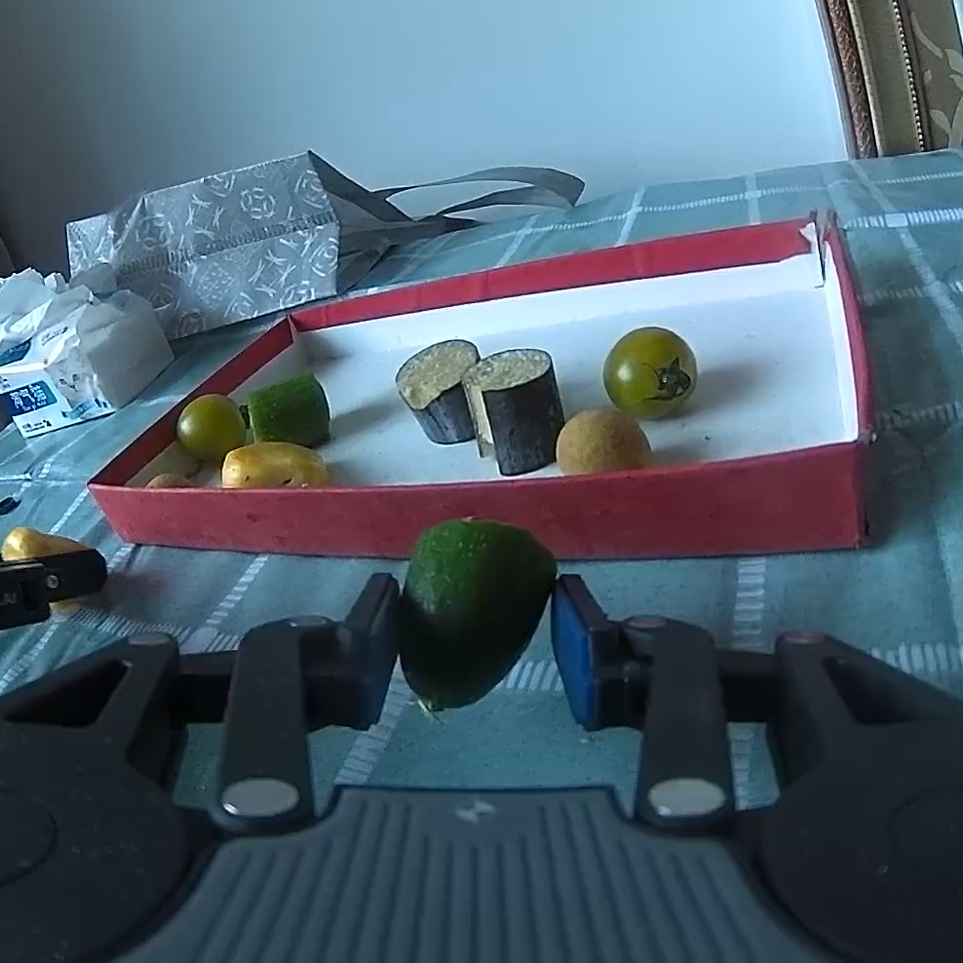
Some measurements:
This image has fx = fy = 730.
<question>Leaving out the nearer of the dark green fruit at (480, 582) and the small brown round fruit at (598, 441) to the camera, is the small brown round fruit at (598, 441) the one left? Answer in JSON.</question>
<answer>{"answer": "yes"}</answer>
<question>If the image were mistakenly rotated a full 360 degrees, which side of centre would the red tray at (761, 467) land on, left or right? Answer in JSON.</question>
<answer>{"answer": "right"}</answer>
